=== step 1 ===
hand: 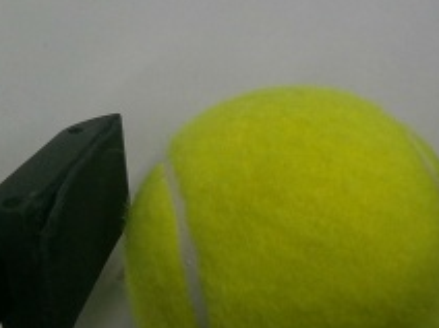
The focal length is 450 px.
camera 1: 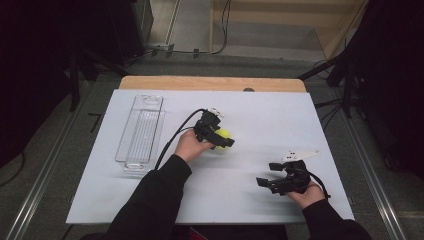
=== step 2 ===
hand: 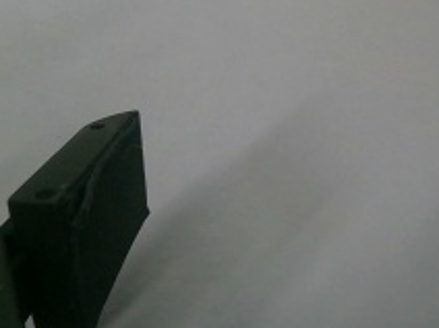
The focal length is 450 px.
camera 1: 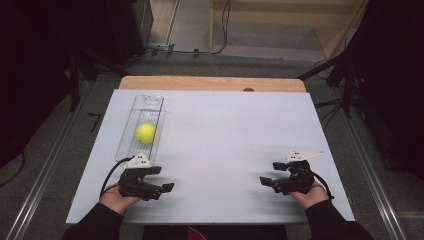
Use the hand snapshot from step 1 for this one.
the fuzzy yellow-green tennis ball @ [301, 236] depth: 8cm
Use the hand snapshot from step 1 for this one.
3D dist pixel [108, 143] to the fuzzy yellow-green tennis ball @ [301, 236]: 4cm
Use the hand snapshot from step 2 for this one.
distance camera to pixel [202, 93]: 15cm
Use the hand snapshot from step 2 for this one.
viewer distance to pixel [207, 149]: 15cm
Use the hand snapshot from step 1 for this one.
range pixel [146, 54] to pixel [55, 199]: 8cm
